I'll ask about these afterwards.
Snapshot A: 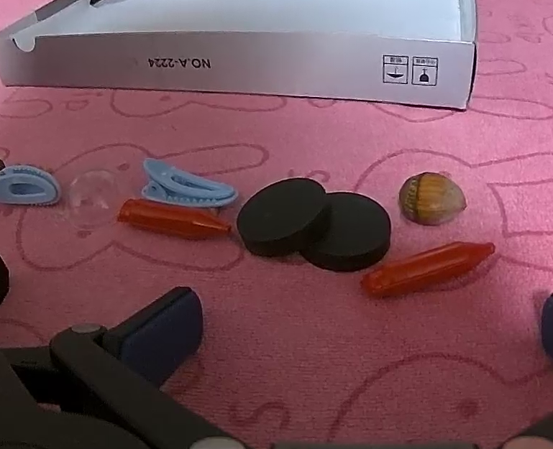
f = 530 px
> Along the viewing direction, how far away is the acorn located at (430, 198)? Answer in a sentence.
The z-distance from the camera to the acorn located at (430, 198) is 18.0cm.
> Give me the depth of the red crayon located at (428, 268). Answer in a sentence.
From the viewpoint of this photo, the red crayon located at (428, 268) is 16.1cm away.
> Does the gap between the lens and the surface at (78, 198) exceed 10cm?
yes
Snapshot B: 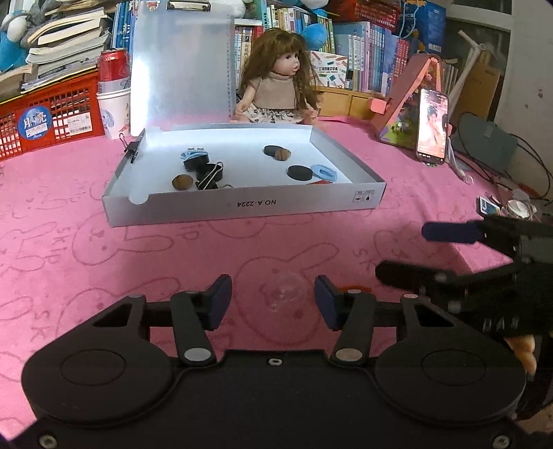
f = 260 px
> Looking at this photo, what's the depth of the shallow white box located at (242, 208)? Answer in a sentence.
The shallow white box located at (242, 208) is at a depth of 24.2cm.
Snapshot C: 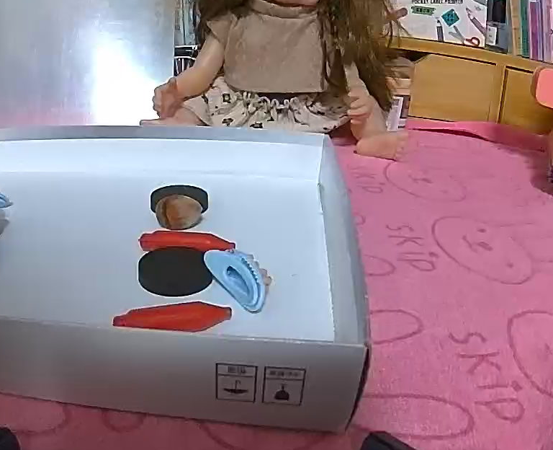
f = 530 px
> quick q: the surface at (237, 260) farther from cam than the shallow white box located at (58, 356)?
yes
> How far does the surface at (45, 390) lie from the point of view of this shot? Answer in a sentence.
The distance from the camera to the surface at (45, 390) is 15.8cm.
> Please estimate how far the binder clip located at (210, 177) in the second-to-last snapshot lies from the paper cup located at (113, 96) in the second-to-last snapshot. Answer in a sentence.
From the binder clip located at (210, 177) in the second-to-last snapshot to the paper cup located at (113, 96) in the second-to-last snapshot it is 30.7cm.
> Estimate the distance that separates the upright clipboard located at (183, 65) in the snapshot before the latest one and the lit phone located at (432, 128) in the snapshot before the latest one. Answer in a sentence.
A string stretched from the upright clipboard located at (183, 65) in the snapshot before the latest one to the lit phone located at (432, 128) in the snapshot before the latest one would measure 54.4cm.
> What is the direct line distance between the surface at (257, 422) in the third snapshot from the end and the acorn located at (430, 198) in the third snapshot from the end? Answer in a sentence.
Measured point to point, the surface at (257, 422) in the third snapshot from the end and the acorn located at (430, 198) in the third snapshot from the end are 9.6cm apart.
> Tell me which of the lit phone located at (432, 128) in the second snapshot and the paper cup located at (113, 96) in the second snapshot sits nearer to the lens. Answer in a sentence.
Looking at the lit phone located at (432, 128) in the second snapshot and the paper cup located at (113, 96) in the second snapshot, what sits nearer the lens is the paper cup.
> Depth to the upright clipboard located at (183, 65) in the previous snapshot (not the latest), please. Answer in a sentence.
The upright clipboard located at (183, 65) in the previous snapshot (not the latest) has a depth from the camera of 44.3cm.
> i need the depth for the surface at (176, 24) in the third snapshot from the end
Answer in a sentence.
The surface at (176, 24) in the third snapshot from the end appears at a camera distance of 36.9cm.
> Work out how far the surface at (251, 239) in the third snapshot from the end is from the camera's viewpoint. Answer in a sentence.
The surface at (251, 239) in the third snapshot from the end has a depth from the camera of 17.9cm.
